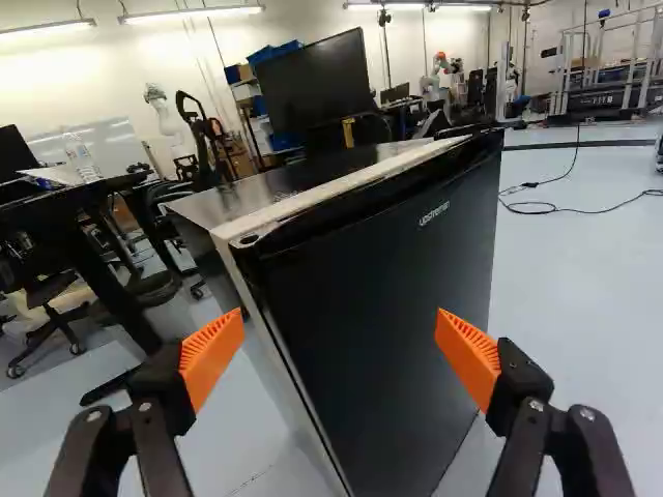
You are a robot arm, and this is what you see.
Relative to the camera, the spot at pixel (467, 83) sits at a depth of 6949 mm.
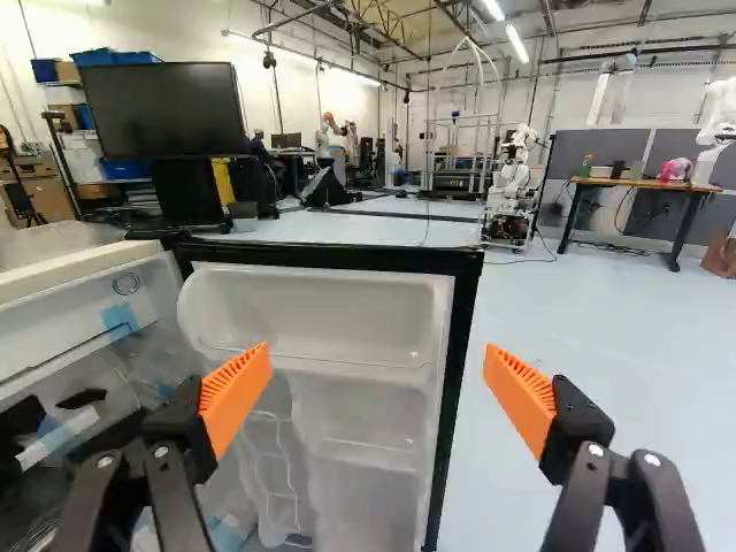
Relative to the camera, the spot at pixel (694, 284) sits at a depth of 2130 mm.
